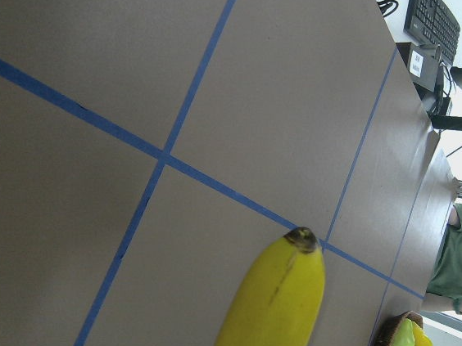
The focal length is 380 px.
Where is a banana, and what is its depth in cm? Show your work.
Position in the image: (269, 321)
Endpoints: (239, 287), (315, 317)
Span in pixels = sqrt((315 - 239)^2 + (317 - 287)^2) = 82 px
Real span: about 3.8 cm
Depth = focal length * real span / span in pixels = 380 * 3.8 / 82 = 17.6 cm
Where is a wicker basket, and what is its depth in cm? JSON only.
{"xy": [390, 327], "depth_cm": 95.7}
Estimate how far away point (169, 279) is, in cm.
40.6
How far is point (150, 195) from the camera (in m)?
0.368
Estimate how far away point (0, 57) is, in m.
0.257
